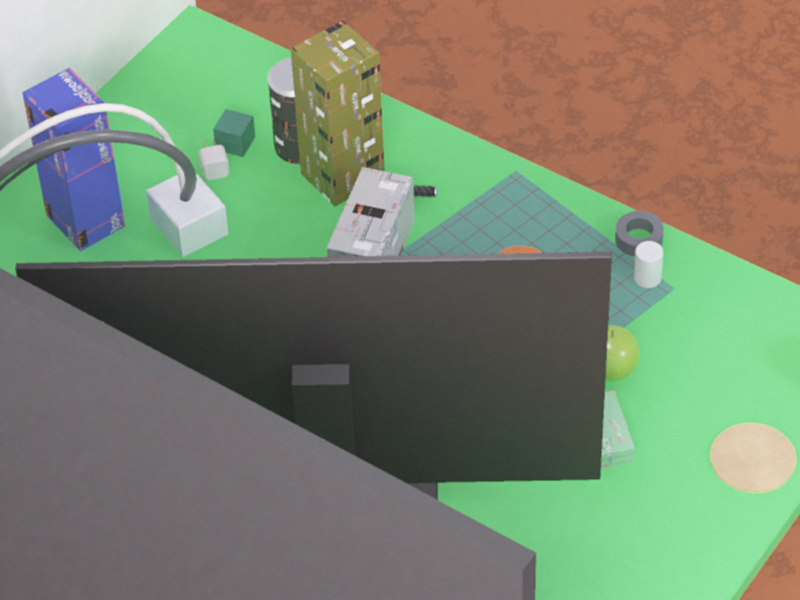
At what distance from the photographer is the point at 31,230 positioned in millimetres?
3002

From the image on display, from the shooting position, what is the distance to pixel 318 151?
2.971m

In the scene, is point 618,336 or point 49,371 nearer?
point 49,371

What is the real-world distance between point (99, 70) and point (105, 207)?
25.3 centimetres

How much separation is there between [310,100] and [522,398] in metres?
0.552

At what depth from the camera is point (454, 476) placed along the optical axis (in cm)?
262.9

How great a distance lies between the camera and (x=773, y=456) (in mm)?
2748

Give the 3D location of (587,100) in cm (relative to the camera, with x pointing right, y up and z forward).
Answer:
(32.6, 34.7, 444.0)

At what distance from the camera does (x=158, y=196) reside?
296.0cm

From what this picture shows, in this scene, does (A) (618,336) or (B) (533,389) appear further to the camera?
(A) (618,336)

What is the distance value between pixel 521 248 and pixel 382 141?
0.241 meters

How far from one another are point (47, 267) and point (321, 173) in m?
0.665

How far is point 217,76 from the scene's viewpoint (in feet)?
10.378

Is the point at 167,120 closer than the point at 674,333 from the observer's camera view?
No

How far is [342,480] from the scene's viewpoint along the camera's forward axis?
2054 millimetres

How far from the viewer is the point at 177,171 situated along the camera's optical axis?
292.2cm

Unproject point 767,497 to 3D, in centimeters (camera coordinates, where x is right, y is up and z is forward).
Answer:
(39.1, -21.0, 271.7)
